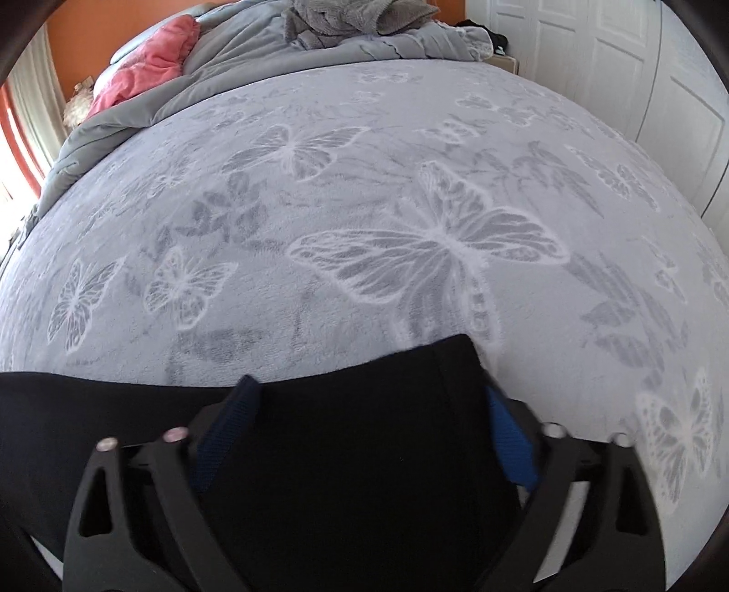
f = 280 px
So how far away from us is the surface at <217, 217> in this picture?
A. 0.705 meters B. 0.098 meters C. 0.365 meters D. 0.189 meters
D
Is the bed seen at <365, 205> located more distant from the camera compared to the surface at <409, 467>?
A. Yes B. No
A
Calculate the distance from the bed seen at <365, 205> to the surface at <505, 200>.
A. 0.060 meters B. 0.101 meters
B
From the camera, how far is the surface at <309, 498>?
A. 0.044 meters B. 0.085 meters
B
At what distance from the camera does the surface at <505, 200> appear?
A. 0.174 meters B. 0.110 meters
A
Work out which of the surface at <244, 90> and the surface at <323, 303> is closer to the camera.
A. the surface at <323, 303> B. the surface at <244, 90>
A
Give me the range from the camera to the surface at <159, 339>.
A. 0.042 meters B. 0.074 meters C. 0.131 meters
C
